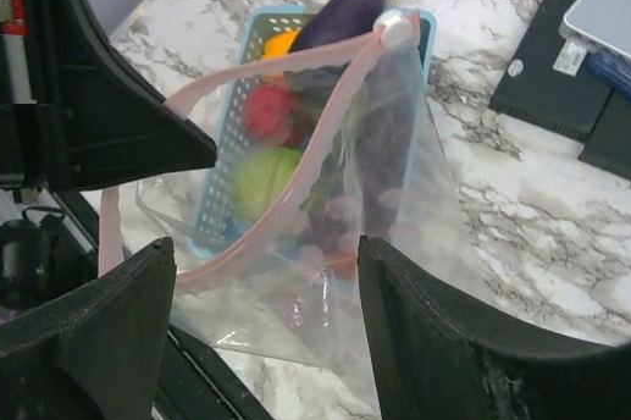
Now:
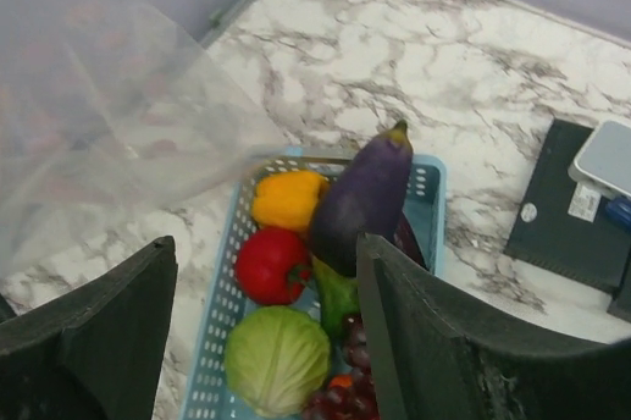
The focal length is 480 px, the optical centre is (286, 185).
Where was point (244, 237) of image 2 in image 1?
[250, 90]
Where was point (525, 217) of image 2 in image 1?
[511, 72]
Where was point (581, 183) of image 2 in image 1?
[569, 40]
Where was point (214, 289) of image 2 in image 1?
[221, 132]
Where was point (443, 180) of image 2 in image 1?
[433, 33]
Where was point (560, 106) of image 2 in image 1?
out of view
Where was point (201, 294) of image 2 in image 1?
hidden
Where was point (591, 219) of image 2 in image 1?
[574, 73]
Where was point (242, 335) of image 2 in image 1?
[244, 166]
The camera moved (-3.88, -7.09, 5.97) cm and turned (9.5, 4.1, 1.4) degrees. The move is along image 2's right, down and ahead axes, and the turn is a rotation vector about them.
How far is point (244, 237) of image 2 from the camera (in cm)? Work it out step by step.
In image 1: (250, 90)
Lens distortion: small
Without the rotation = (250, 90) rotated by (-9.5, -4.1, -1.4) degrees = (215, 172)
Shift in y = 172 - 237 = -65 px
Pixels from centre = 172 - 185 = -13 px
Depth = (focal length * move down - pixels from centre * move ahead) / shift = (480 * (-7.09) - (-13) * 5.97) / (-65) = (-3403.2 - (-77.61)) / (-65) = -3325.59 / (-65) = 51.2 cm
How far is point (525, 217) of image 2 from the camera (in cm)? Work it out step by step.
In image 1: (511, 72)
Lens distortion: small
Without the rotation = (511, 72) rotated by (-9.5, -4.1, -1.4) degrees = (464, 151)
Shift in y = 151 - 217 = -66 px
Pixels from centre = 151 - 185 = -34 px
Depth = (focal length * move down - pixels from centre * move ahead) / shift = (480 * (-7.09) - (-34) * 5.97) / (-66) = (-3403.2 - (-202.98)) / (-66) = -3200.22 / (-66) = 48.5 cm
